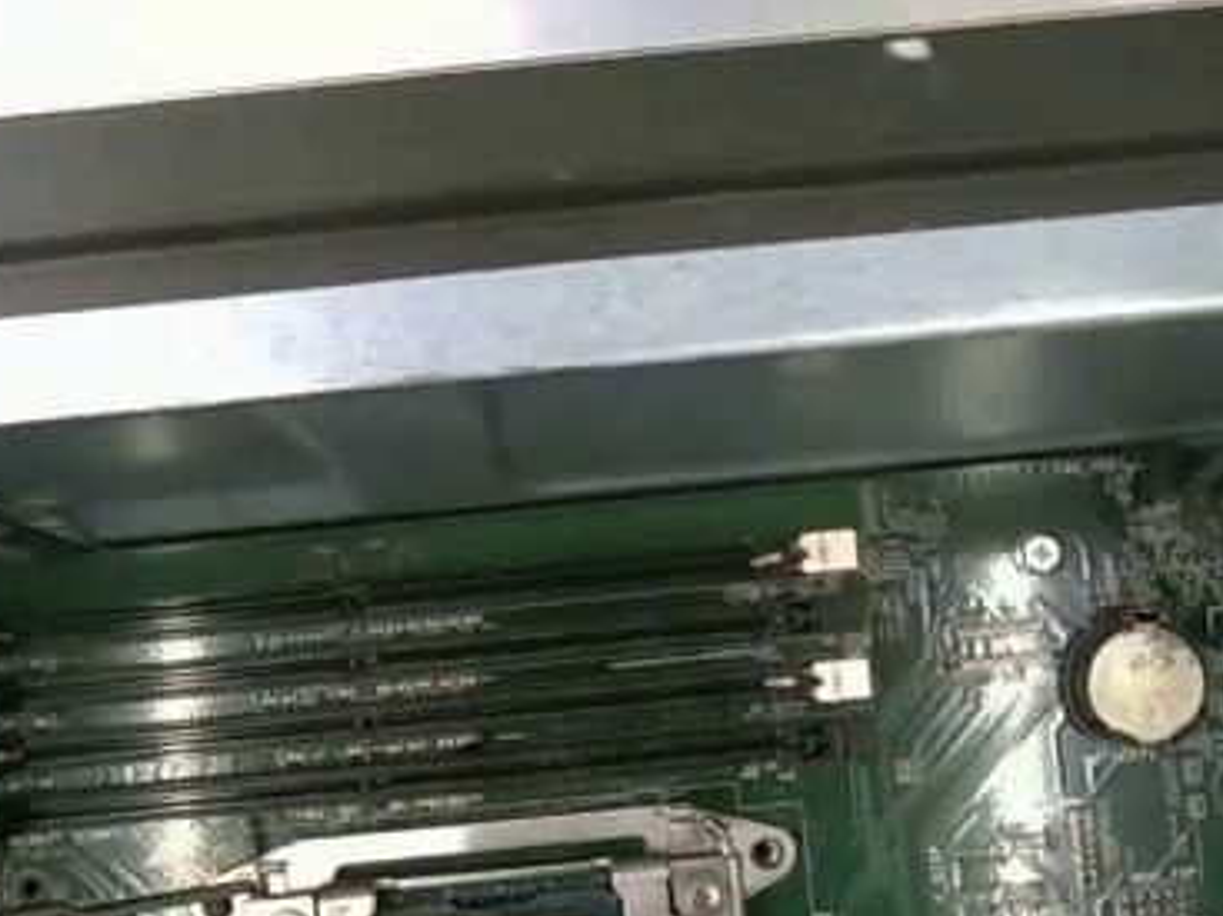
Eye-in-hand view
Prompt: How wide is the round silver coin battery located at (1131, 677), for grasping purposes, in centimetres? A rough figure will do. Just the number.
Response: 2

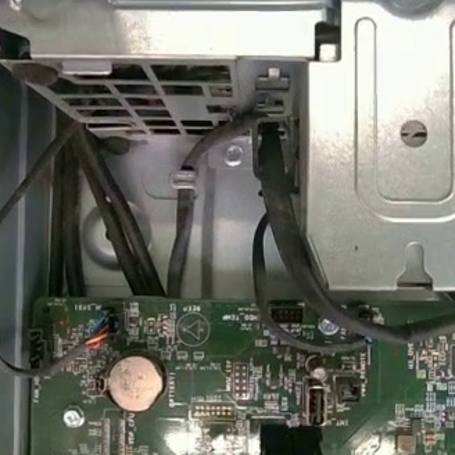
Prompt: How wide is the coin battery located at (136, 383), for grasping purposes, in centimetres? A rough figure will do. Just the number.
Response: 2

